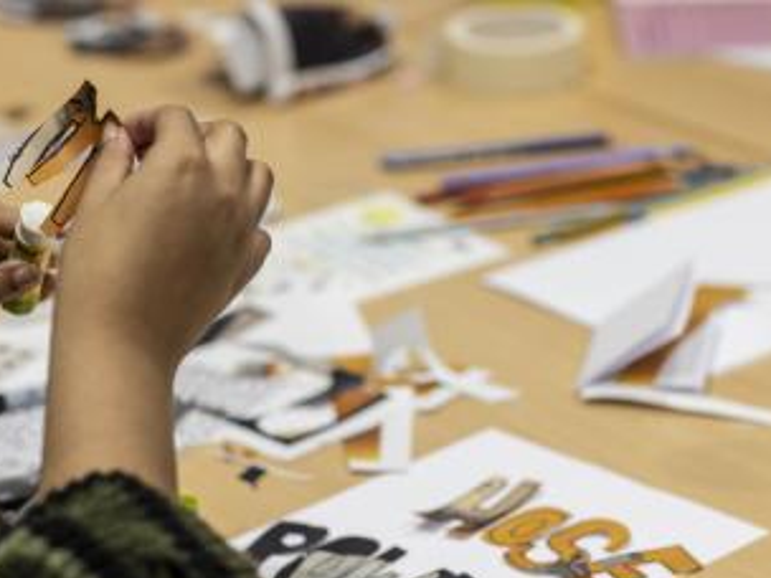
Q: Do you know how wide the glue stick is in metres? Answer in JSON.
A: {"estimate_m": 0.02}
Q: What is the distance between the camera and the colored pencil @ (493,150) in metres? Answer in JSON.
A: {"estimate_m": 2.07}
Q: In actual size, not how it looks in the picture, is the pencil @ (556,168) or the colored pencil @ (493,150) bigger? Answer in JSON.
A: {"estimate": "pencil"}
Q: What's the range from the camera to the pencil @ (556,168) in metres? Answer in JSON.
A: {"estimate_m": 2.01}
